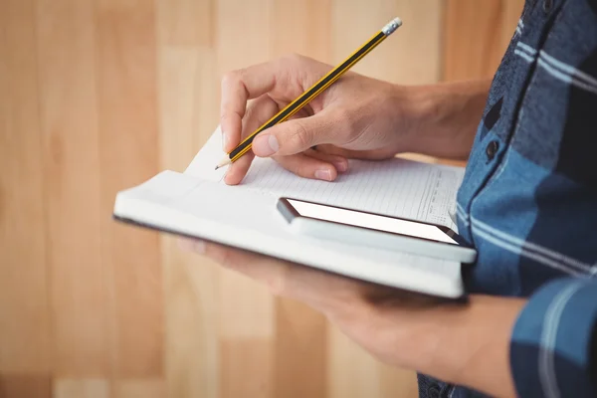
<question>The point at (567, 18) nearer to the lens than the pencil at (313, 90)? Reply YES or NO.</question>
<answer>YES.</answer>
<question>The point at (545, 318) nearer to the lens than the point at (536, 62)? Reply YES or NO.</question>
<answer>YES.</answer>
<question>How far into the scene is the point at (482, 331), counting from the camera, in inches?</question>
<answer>About 15.5 inches.</answer>
